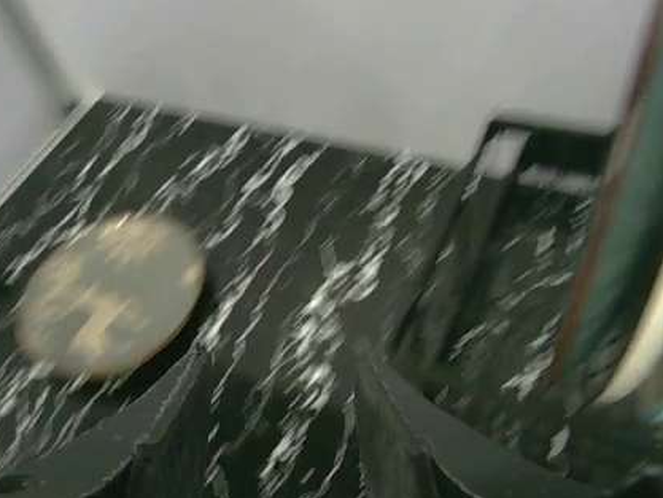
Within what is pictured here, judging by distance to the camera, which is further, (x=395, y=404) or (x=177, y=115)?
(x=177, y=115)

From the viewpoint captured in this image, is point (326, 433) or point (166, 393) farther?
point (326, 433)

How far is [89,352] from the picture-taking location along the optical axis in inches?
24.92

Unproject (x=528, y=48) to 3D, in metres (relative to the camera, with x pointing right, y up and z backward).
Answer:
(0.187, 0.191, -0.617)

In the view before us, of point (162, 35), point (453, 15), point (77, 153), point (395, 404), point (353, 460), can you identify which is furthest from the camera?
point (77, 153)

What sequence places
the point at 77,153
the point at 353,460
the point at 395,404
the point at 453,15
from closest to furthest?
1. the point at 395,404
2. the point at 353,460
3. the point at 453,15
4. the point at 77,153

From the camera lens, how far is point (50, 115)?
0.988 m

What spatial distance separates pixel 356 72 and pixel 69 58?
48.4 cm

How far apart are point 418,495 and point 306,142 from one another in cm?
77.4

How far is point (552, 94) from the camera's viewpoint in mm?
644

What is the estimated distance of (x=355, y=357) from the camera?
24.33 inches

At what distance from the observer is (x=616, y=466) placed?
0.523 metres

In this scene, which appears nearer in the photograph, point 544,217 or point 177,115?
point 544,217

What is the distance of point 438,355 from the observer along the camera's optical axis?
0.607m

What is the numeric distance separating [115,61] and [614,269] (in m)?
0.824

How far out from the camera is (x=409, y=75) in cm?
70.0

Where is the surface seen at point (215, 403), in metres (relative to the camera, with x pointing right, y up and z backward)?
(-0.115, -0.153, -0.603)

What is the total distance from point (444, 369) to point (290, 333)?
6.35 inches

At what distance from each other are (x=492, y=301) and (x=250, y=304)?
0.829ft

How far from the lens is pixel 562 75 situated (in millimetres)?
625

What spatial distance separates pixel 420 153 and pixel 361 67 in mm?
133

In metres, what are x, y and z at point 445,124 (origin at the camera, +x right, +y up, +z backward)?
(0.130, 0.141, -0.732)

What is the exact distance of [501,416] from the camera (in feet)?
1.847
